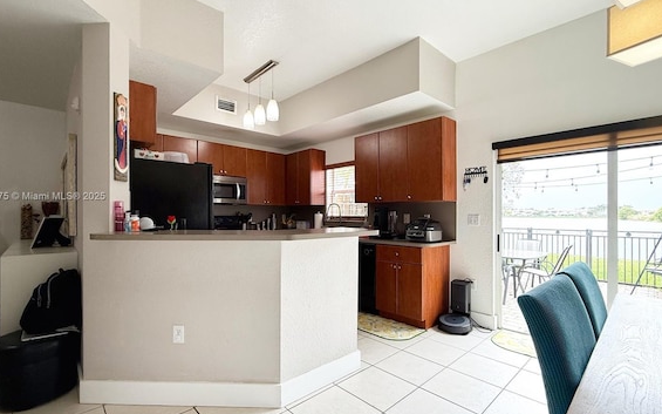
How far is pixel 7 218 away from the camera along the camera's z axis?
11.7 ft

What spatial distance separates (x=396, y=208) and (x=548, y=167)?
1.84m

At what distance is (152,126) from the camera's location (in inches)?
107

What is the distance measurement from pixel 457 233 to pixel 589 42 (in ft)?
7.24

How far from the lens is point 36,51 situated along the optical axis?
2.37m

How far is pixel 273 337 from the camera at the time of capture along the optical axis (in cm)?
207

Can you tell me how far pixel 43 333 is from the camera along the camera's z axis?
80.6 inches

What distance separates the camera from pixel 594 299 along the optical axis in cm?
159

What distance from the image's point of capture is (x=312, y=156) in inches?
200

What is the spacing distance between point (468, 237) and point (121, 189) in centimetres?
346

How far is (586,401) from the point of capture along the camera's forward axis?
2.79ft

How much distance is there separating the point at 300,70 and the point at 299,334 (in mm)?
3081

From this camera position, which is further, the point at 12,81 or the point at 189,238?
the point at 12,81

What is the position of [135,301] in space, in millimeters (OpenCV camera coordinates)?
(-1309, 631, 2057)

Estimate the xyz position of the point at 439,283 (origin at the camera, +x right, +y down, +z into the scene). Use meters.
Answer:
(1.28, 0.89, 3.62)

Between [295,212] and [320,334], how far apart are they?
3674 mm

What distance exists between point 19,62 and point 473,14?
4.01m

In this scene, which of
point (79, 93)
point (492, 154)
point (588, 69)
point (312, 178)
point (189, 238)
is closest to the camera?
point (189, 238)

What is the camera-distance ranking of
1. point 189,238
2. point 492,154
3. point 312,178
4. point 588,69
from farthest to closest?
point 312,178 > point 492,154 > point 588,69 > point 189,238

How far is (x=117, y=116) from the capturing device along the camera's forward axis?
2.10m

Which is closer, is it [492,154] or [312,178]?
[492,154]

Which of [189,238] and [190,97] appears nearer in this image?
[189,238]

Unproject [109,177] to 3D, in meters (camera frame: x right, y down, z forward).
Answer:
(-1.50, -0.20, 2.05)
